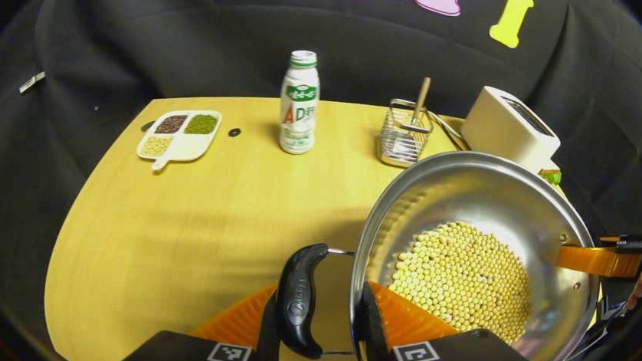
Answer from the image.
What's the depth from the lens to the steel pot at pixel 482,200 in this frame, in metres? Around 0.229 metres.
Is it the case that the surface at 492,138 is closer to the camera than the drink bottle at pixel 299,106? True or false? False.
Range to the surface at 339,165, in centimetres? I'd say 45.3 centimetres.
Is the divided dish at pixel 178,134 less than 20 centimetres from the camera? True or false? False.
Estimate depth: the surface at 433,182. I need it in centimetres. Somewhere near 20.3 centimetres.
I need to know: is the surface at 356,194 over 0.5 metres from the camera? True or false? False.
